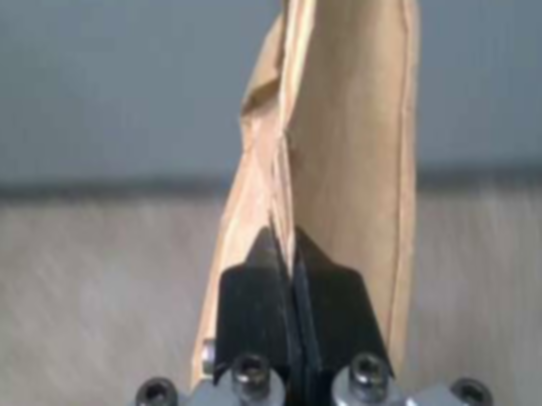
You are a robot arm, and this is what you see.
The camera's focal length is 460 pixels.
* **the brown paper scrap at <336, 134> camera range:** 15.0 centimetres
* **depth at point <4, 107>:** 62.1 centimetres
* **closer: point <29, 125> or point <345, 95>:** point <345, 95>
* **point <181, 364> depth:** 52.4 centimetres
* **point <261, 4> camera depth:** 50.0 centimetres
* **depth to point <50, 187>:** 68.8 centimetres
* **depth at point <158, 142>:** 61.5 centimetres
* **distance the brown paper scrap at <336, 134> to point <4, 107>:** 61.8 centimetres
